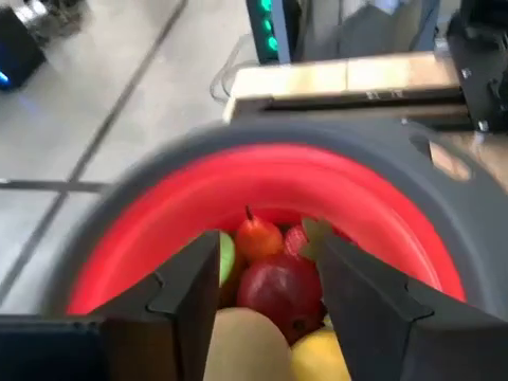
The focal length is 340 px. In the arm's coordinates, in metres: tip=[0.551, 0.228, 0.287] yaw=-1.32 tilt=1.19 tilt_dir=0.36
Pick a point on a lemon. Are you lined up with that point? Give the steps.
Lemon: pixel (318, 358)
Where the gripper would land if lowered straight down: (303, 342)
Offset right in the image ≈ 0.005 m
Offset up in the image ≈ -0.009 m
Image right, in the arm's axes = (cos(yaw), sin(yaw)) = (cos(-1.32), sin(-1.32)) = (0.248, -0.969)
Image up, in the arm's axes = (-sin(yaw), cos(yaw)) = (0.969, 0.248)
Move = offset right × image right + offset up × image up = 0.005 × (0.248, -0.969) + (-0.009) × (0.969, 0.248) = (-0.007, -0.007) m
New position = tip + move = (0.551, 0.228) + (-0.007, -0.007) = (0.544, 0.221) m
Length of the move = √((-0.007)² + (-0.007)²) = 0.010 m
Lined up (within 0.02 m)? 0.010 < 0.02, so yes
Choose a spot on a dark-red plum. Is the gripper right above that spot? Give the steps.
Dark-red plum: pixel (277, 291)
Where the gripper would land if lowered straight down: (303, 342)
Offset right in the image ≈ -0.009 m
Offset up in the image ≈ 0.022 m
Image right, in the arm's axes = (cos(yaw), sin(yaw)) = (cos(-1.32), sin(-1.32)) = (0.248, -0.969)
Image up, in the arm's axes = (-sin(yaw), cos(yaw)) = (0.969, 0.248)
Move = offset right × image right + offset up × image up = -0.009 × (0.248, -0.969) + 0.022 × (0.969, 0.248) = (0.019, 0.014) m
New position = tip + move = (0.551, 0.228) + (0.019, 0.014) = (0.570, 0.242) m
Length of the move = √(0.019² + 0.014²) = 0.024 m
Lined up (within 0.02 m)? 0.024 ≥ 0.02, so no
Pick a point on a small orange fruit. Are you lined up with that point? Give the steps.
Small orange fruit: pixel (258, 238)
Where the gripper would land if lowered straight down: (303, 342)
Offset right in the image ≈ -0.016 m
Offset up in the image ≈ 0.057 m
Image right, in the arm's axes = (cos(yaw), sin(yaw)) = (cos(-1.32), sin(-1.32)) = (0.248, -0.969)
Image up, in the arm's axes = (-sin(yaw), cos(yaw)) = (0.969, 0.248)
Move = offset right × image right + offset up × image up = -0.016 × (0.248, -0.969) + 0.057 × (0.969, 0.248) = (0.051, 0.030) m
New position = tip + move = (0.551, 0.228) + (0.051, 0.030) = (0.602, 0.258) m
Length of the move = √(0.051² + 0.030²) = 0.059 m
Lined up (within 0.02 m)? 0.059 ≥ 0.02, so no
